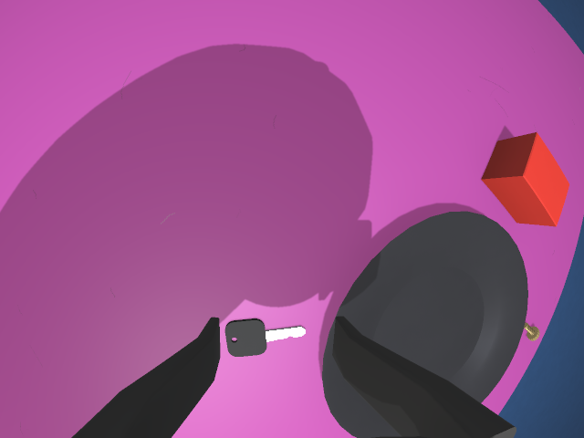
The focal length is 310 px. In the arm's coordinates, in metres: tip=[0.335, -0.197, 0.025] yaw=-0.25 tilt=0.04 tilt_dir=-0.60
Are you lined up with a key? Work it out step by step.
Key: at (255, 336)
Spot straight below the gripper: (268, 301)
Offset right in the picture: about -0.008 m
Offset up in the picture: about -0.024 m
Picture right, in the arm's axes = (cos(yaw), sin(yaw)) = (cos(-0.25), sin(-0.25)) = (0.969, -0.247)
Picture up, in the arm's axes = (-sin(yaw), cos(yaw)) = (0.247, 0.969)
Move = offset right * picture right + offset up * picture up = -0.008 * (0.969, -0.247) + (-0.024) * (0.247, 0.969) = (-0.014, -0.021) m
Target = tip + move = (0.335, -0.197) + (-0.014, -0.021) = (0.321, -0.218) m
Distance to move = sqrt((-0.014)^2 + (-0.021)^2) = 0.025 m
Lined up (within 0.02 m)? 0.025 >= 0.02, so no
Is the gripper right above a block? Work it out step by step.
Block: at (526, 180)
Spot straight below the gripper: (268, 301)
Offset right in the picture: about 0.177 m
Offset up in the picture: about 0.084 m
Picture right, in the arm's axes = (cos(yaw), sin(yaw)) = (cos(-0.25), sin(-0.25)) = (0.969, -0.247)
Picture up, in the arm's axes = (-sin(yaw), cos(yaw)) = (0.247, 0.969)
Move = offset right * picture right + offset up * picture up = 0.177 * (0.969, -0.247) + 0.084 * (0.247, 0.969) = (0.192, 0.038) m
Target = tip + move = (0.335, -0.197) + (0.192, 0.038) = (0.527, -0.159) m
Distance to move = sqrt(0.192^2 + 0.038^2) = 0.196 m
Lined up (within 0.02 m)? 0.196 >= 0.02, so no
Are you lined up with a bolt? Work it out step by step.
Bolt: at (532, 332)
Spot straight below the gripper: (268, 301)
Offset right in the picture: about 0.266 m
Offset up in the picture: about -0.056 m
Picture right, in the arm's axes = (cos(yaw), sin(yaw)) = (cos(-0.25), sin(-0.25)) = (0.969, -0.247)
Picture up, in the arm's axes = (-sin(yaw), cos(yaw)) = (0.247, 0.969)
Move = offset right * picture right + offset up * picture up = 0.266 * (0.969, -0.247) + (-0.056) * (0.247, 0.969) = (0.244, -0.120) m
Target = tip + move = (0.335, -0.197) + (0.244, -0.120) = (0.579, -0.317) m
Distance to move = sqrt(0.244^2 + (-0.120)^2) = 0.272 m
Lined up (within 0.02 m)? 0.272 >= 0.02, so no
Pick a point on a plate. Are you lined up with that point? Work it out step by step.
Plate: at (435, 310)
Spot straight below the gripper: (268, 301)
Offset right in the picture: about 0.130 m
Offset up in the picture: about -0.014 m
Picture right, in the arm's axes = (cos(yaw), sin(yaw)) = (cos(-0.25), sin(-0.25)) = (0.969, -0.247)
Picture up, in the arm's axes = (-sin(yaw), cos(yaw)) = (0.247, 0.969)
Move = offset right * picture right + offset up * picture up = 0.130 * (0.969, -0.247) + (-0.014) * (0.247, 0.969) = (0.123, -0.046) m
Target = tip + move = (0.335, -0.197) + (0.123, -0.046) = (0.458, -0.243) m
Distance to move = sqrt(0.123^2 + (-0.046)^2) = 0.131 m
Lined up (within 0.02 m)? 0.131 >= 0.02, so no
